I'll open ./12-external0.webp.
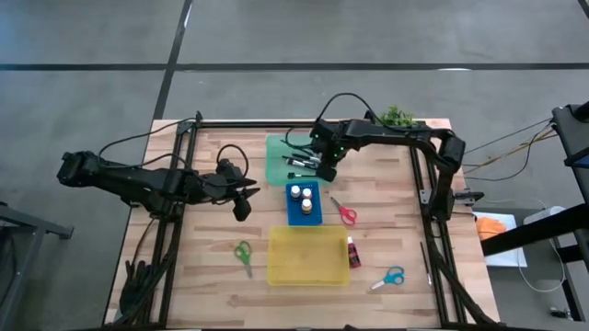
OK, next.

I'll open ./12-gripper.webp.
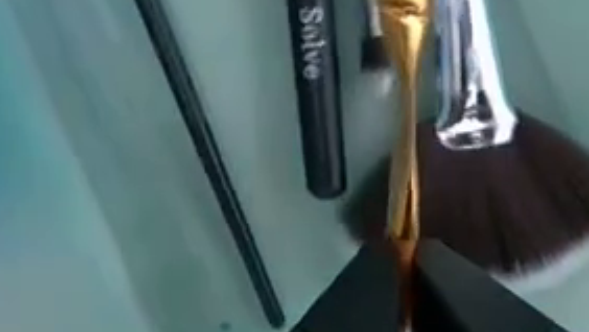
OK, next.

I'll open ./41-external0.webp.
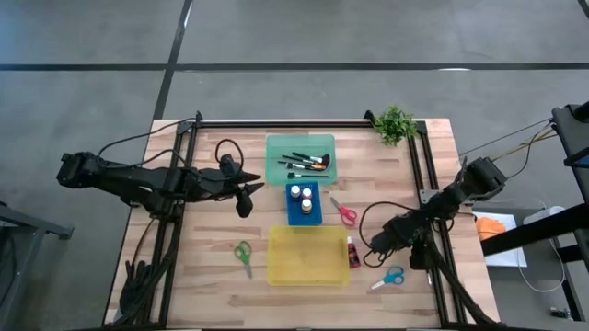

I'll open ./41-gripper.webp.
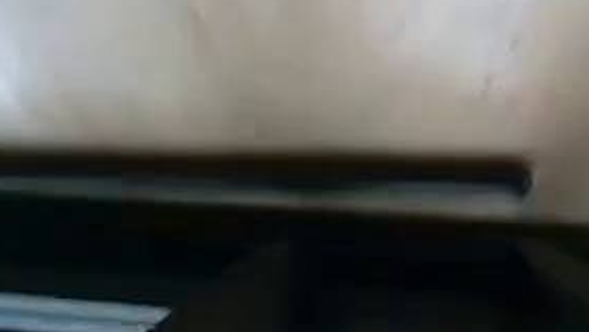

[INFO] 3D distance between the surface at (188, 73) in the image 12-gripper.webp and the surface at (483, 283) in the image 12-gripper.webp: 105 mm
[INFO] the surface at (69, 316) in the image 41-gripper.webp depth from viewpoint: 123 mm
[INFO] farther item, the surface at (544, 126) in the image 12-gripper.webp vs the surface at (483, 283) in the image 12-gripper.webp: the surface at (544, 126) in the image 12-gripper.webp
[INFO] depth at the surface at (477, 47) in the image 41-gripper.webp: 86 mm
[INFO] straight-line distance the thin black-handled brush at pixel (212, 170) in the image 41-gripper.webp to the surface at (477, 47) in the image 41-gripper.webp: 53 mm
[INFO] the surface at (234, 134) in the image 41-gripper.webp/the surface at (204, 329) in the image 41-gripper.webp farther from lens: the surface at (234, 134) in the image 41-gripper.webp
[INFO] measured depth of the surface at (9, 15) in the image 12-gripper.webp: 173 mm
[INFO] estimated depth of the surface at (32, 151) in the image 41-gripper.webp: 127 mm
